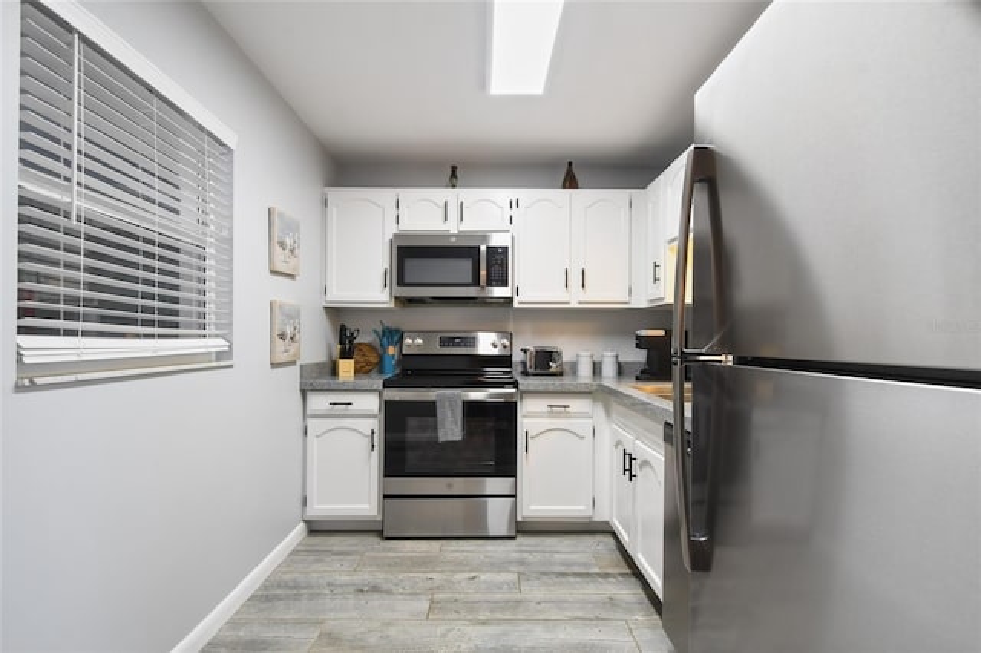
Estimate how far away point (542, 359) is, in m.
3.25
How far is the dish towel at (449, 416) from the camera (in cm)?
282.6
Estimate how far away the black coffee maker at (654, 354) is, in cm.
307.6
